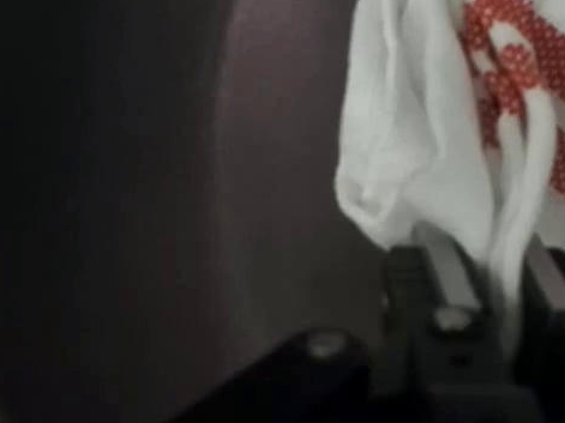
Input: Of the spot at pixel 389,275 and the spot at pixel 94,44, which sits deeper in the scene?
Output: The farther one is the spot at pixel 94,44.
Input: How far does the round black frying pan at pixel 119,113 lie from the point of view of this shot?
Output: The camera is 0.198 meters from the round black frying pan at pixel 119,113.
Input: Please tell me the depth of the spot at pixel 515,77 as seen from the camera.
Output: Its depth is about 0.160 meters.
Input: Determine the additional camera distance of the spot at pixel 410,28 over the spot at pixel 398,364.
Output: Looks like 0.038 meters.
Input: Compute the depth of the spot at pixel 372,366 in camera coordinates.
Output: It's 0.122 meters away.
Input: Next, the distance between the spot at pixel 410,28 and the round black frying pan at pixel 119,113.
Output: Just about 0.071 meters.
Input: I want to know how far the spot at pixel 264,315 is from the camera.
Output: The spot at pixel 264,315 sits about 0.214 meters away.
